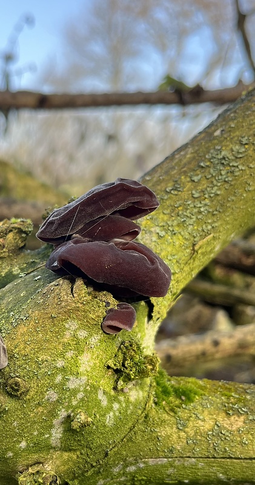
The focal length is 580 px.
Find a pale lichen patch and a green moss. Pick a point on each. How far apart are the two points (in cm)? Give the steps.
Pale lichen patch: pixel (58, 428), depth: about 31.5 cm
Green moss: pixel (132, 363), depth: about 32.5 cm
Gap across the image: about 5.2 cm
Depth gap = 32.5 - 31.5 = 1.0 cm
Total distance = sqrt(gap across the image^2 + depth gap^2) = sqrt(5.2^2 + 1.0^2) = 5.3 cm
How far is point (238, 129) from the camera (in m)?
0.387
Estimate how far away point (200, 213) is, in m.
0.378
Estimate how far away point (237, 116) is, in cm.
39.5
